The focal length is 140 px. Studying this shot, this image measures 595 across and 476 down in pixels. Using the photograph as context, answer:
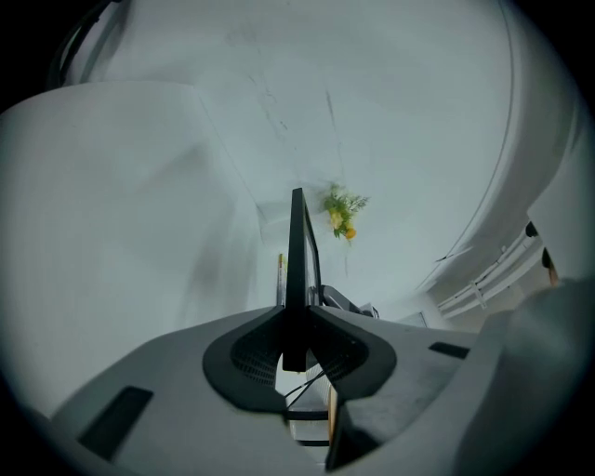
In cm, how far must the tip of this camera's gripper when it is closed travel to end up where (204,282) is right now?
17.6

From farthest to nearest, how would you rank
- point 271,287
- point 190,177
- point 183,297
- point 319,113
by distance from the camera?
point 271,287 > point 319,113 > point 190,177 > point 183,297

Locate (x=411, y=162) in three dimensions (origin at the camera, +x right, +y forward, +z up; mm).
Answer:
(418, 393, 278)

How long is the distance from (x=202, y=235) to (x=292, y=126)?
347mm

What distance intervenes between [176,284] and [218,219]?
15.8 cm

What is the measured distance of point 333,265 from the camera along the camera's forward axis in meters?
0.818

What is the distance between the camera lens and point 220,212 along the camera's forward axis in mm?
280

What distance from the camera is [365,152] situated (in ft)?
1.231

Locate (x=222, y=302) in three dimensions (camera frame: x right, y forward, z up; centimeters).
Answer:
(-13.1, 21.7, -11.4)

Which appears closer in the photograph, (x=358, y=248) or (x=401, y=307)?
(x=358, y=248)

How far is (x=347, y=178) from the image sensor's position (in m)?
0.438

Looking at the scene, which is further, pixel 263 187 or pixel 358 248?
pixel 358 248

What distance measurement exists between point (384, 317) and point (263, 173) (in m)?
2.630

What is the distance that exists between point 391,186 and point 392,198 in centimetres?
6.1

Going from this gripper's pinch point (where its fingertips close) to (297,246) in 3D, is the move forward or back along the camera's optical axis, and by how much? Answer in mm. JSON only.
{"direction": "forward", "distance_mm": 20}

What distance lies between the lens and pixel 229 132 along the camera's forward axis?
306mm

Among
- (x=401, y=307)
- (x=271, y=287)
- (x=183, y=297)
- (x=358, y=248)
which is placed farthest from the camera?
(x=401, y=307)

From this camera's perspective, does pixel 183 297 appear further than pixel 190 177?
No

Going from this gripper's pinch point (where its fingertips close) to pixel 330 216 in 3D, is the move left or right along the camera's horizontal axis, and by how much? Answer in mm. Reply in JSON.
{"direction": "right", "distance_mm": 96}

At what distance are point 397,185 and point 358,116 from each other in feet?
1.004

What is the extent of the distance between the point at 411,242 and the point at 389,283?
0.627 metres

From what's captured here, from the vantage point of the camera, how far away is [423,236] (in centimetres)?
72.1

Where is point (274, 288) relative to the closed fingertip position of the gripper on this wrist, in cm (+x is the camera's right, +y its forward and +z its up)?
(-8.3, 34.1, -11.7)

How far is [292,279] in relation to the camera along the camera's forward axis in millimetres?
116

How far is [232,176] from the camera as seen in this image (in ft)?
1.167

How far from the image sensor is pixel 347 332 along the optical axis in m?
0.067

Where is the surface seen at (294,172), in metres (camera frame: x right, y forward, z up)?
(-0.009, 0.413, 0.204)
